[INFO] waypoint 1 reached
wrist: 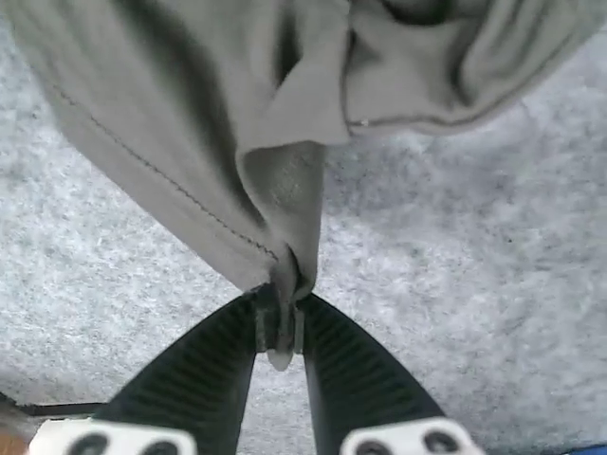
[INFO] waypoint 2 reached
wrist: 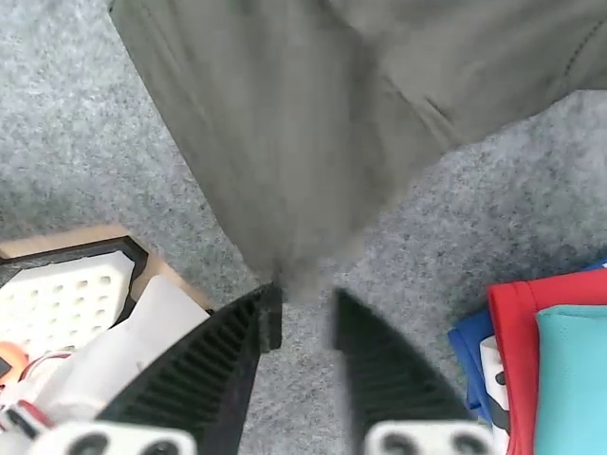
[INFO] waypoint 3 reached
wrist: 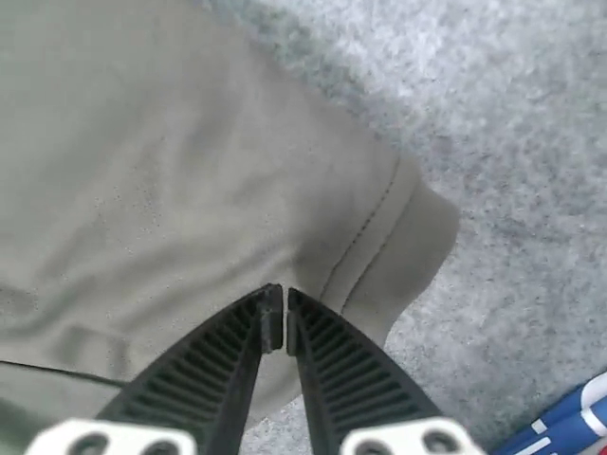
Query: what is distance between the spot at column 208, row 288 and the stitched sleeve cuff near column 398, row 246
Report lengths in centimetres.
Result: 6.7 cm
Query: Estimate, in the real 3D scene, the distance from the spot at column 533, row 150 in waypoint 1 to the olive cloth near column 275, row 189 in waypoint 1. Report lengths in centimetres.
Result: 8.2 cm
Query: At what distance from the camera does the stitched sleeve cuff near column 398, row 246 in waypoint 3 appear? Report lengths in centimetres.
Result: 14.3 cm
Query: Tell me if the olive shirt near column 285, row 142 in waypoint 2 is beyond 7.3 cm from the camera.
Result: yes
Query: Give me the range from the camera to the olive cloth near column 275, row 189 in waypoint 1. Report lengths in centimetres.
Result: 13.7 cm
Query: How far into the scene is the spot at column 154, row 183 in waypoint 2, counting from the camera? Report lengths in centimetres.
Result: 19.0 cm
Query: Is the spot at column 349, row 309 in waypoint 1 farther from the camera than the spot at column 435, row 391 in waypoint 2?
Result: yes
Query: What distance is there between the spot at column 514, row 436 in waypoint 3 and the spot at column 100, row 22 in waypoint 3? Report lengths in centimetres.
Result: 21.8 cm
